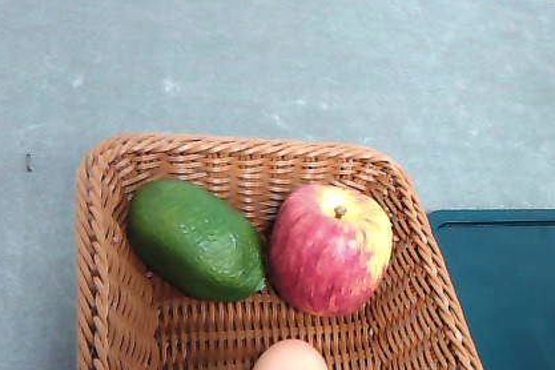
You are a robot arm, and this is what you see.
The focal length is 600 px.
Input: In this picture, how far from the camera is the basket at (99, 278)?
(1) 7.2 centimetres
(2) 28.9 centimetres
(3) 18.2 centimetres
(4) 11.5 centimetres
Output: (2)
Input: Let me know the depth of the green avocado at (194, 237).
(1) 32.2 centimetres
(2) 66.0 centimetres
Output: (1)
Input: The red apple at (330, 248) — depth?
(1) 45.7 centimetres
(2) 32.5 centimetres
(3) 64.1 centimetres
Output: (2)
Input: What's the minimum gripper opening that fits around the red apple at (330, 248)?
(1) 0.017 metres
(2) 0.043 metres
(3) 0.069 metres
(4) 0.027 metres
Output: (3)
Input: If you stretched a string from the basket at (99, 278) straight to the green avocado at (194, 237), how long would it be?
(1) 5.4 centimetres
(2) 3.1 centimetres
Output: (1)
